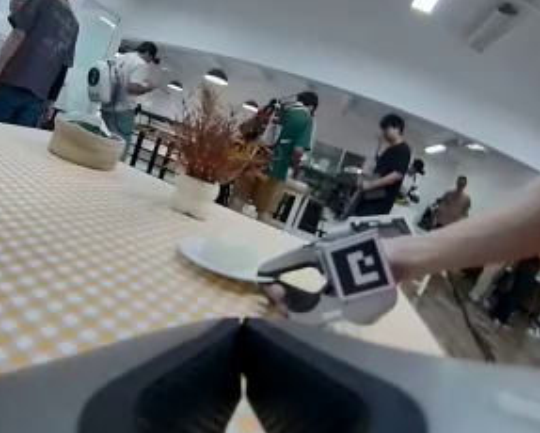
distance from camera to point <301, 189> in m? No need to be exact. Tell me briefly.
2.8 meters.
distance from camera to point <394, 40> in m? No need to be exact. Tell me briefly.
3.2 meters.
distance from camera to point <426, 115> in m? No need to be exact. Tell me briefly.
3.3 meters.
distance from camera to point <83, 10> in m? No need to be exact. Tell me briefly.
2.8 meters.
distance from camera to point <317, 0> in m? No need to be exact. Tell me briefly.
3.2 meters.
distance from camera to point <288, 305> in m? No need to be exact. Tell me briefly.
0.3 meters.
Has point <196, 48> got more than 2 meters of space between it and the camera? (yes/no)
Yes.
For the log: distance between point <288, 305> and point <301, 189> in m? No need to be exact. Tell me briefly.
Straight line: 2.5 meters.
